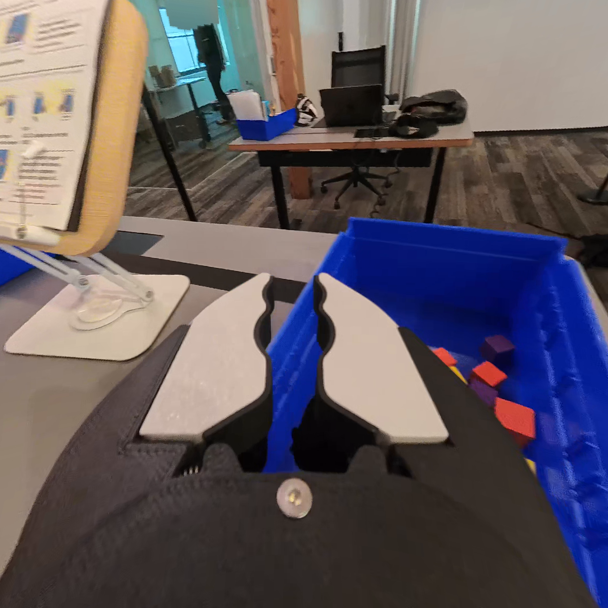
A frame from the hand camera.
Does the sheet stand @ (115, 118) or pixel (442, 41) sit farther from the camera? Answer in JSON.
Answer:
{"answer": "pixel (442, 41)"}
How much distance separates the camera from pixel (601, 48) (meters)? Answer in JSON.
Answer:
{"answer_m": 2.898}
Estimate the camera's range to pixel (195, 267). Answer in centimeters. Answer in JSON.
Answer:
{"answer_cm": 49.3}
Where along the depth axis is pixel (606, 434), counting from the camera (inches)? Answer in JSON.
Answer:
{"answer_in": 6.8}
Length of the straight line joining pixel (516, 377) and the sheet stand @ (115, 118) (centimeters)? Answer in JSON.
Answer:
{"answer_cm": 43.6}
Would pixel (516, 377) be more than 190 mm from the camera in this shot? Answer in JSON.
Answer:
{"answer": true}
